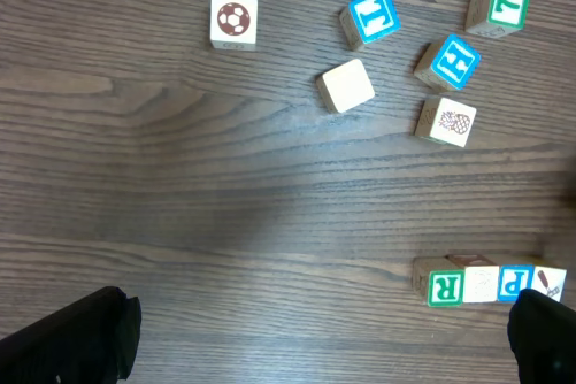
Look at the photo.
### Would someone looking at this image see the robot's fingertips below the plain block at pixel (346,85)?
Yes.

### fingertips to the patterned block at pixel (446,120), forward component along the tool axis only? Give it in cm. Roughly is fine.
Something like 20 centimetres.

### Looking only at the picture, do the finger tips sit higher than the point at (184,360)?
Yes.

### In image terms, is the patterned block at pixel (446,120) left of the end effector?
No.

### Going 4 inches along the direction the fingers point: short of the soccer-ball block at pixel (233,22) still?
Yes.

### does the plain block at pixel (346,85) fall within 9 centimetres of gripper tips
No.

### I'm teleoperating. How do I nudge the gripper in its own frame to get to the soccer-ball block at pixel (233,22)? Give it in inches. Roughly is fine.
Move the gripper 2 inches left, 2 inches up and 8 inches forward.

